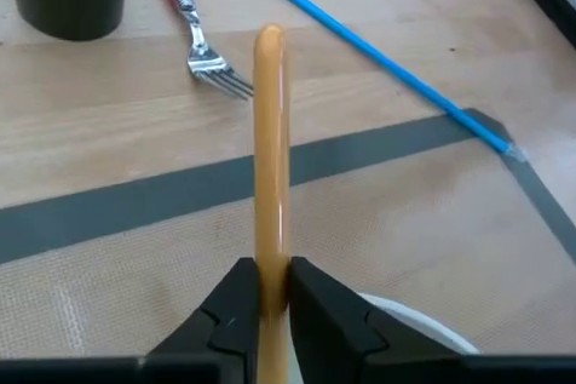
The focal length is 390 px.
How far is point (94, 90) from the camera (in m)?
0.218
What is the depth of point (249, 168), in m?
0.225
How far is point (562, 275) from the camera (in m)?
0.259
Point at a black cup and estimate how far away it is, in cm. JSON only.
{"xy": [73, 9], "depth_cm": 20.9}
